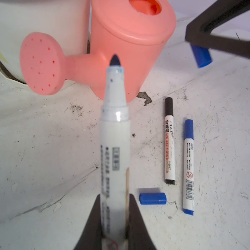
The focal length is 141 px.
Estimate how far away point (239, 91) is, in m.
0.319
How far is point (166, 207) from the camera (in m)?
0.196
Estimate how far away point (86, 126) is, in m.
0.215
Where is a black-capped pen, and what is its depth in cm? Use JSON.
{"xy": [169, 140], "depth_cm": 22.1}
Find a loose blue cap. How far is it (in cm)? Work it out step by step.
Pixel: (152, 198)
Edges: (139, 198), (166, 198)
Apparent size = 166 - 139 = 27 px
Physical size ≈ 3.7 cm
Depth = focal length · physical size / apparent size = 141 · 3.7 / 27 = 19.3 cm
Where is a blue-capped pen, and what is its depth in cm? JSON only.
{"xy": [188, 167], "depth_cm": 21.2}
